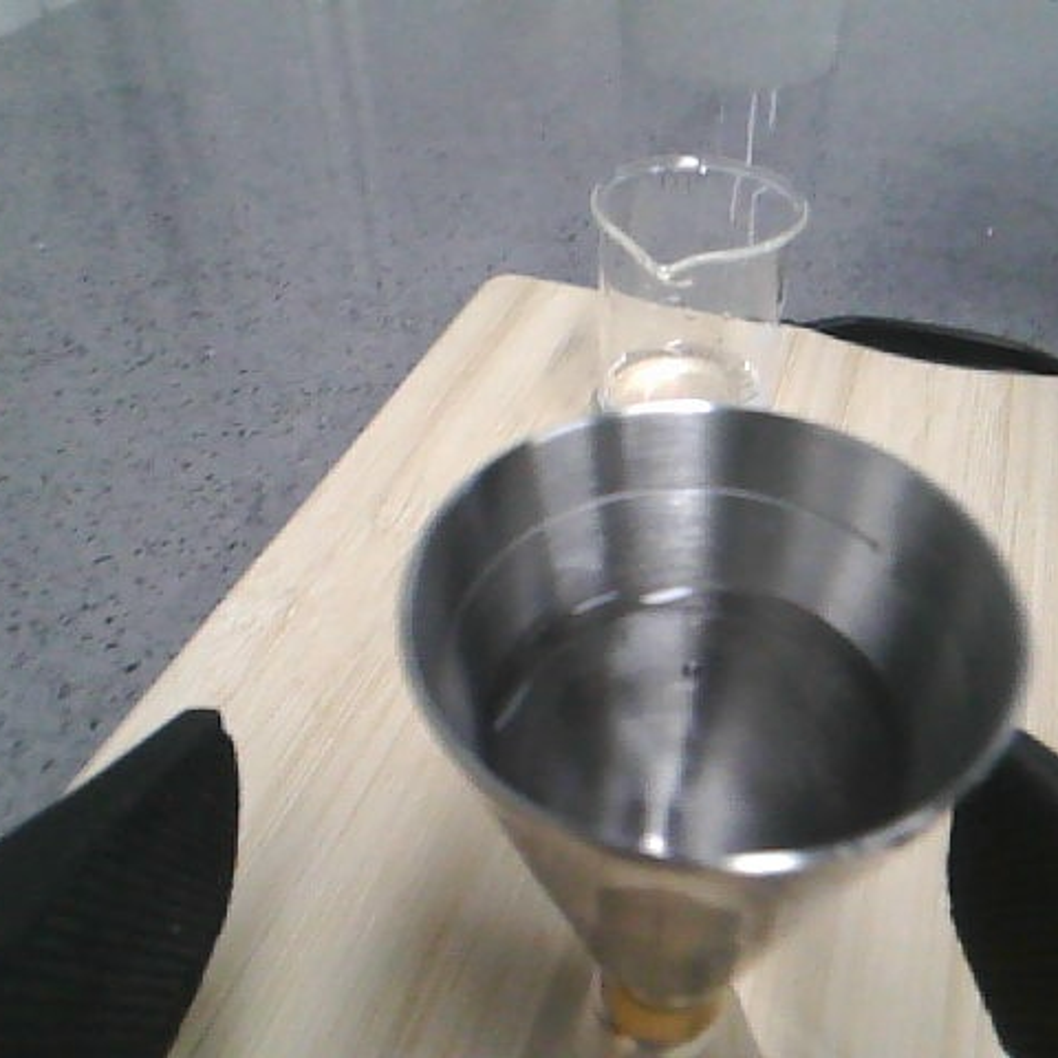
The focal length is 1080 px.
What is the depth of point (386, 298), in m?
0.37
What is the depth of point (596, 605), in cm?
10.5
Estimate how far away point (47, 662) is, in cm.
24.6
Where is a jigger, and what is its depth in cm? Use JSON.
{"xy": [715, 644], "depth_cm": 10.8}
